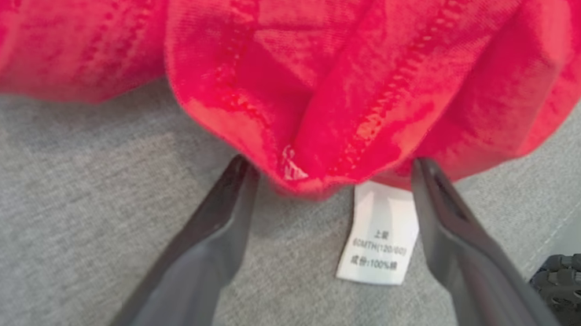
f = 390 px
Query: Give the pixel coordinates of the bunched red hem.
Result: [323, 114]
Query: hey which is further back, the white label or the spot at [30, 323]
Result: white label
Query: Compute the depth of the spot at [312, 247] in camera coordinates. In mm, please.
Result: 120
